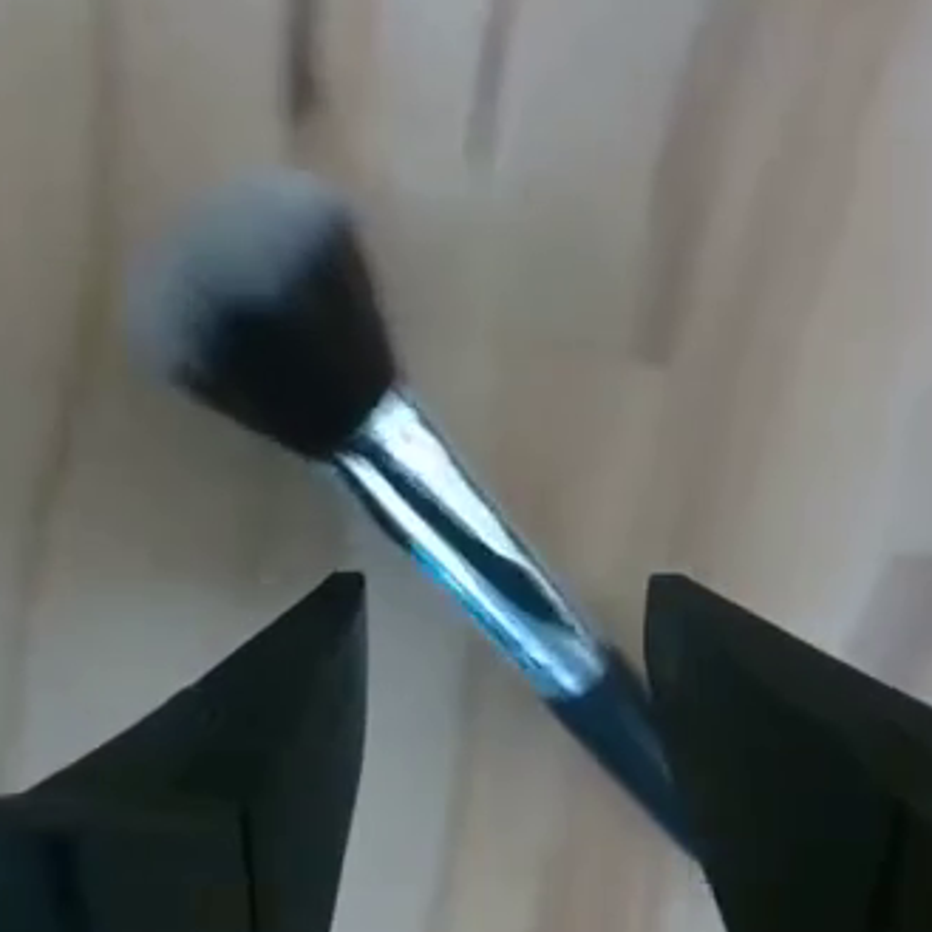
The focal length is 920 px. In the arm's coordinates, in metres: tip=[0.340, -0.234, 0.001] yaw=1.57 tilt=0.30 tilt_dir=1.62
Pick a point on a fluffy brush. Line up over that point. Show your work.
Fluffy brush: at (361, 415)
Spot straight below the gripper: (485, 574)
Error right in the picture ≈ -0.016 m
Error up in the picture ≈ 0.022 m
Picture right, in the arm's axes = (cos(yaw), sin(yaw)) = (cos(1.57), sin(1.57)) = (0.001, 1.000)
Picture up, in the arm's axes = (-sin(yaw), cos(yaw)) = (-1.000, 0.001)
Move = error right × picture right + error up × picture up = -0.016 × (0.001, 1.000) + 0.022 × (-1.000, 0.001) = (-0.022, -0.016) m
Target = tip + move = (0.340, -0.234) + (-0.022, -0.016) = (0.318, -0.250) m
Distance to move = √((-0.022)² + (-0.016)²) = 0.027 m
Already lined up (within 0.02 m)? 0.027 ≥ 0.02, so no
